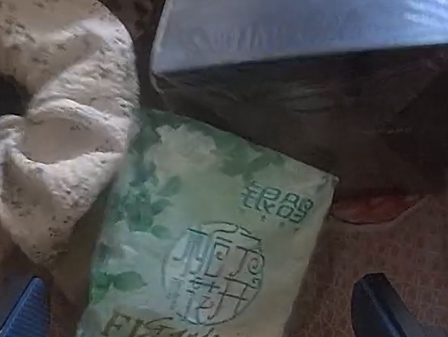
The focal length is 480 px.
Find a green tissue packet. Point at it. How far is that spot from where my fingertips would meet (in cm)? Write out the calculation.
Where the fingertips would meet: at (209, 284), depth ≈ 12.9 cm
Green tissue packet: at (199, 281), depth ≈ 10.3 cm
Forward = object depth − fingertip depth = 10.3 − 12.9 = -2.6 cm
Right of the fingertips ≈ -0.2 cm
Down from the fingertips ≈ -0.8 cm
Straight-line distance = √(forward² + right² + down²) = √((-2.6)² + (-0.2)² + (-0.8)²) = 2.7 cm
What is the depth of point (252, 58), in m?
0.10
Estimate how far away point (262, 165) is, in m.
0.11
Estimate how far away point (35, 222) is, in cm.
11.6
